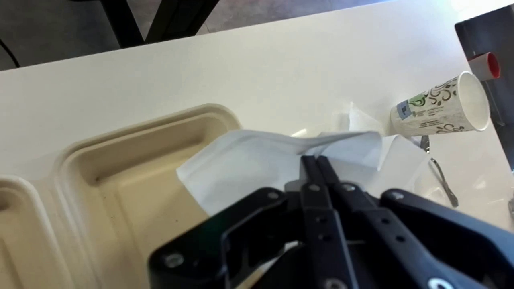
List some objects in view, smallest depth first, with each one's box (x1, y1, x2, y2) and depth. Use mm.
beige food tray: [0, 104, 240, 289], 256 mm
patterned paper cup: [390, 72, 490, 136], 397 mm
metal fork: [420, 135, 459, 208], 529 mm

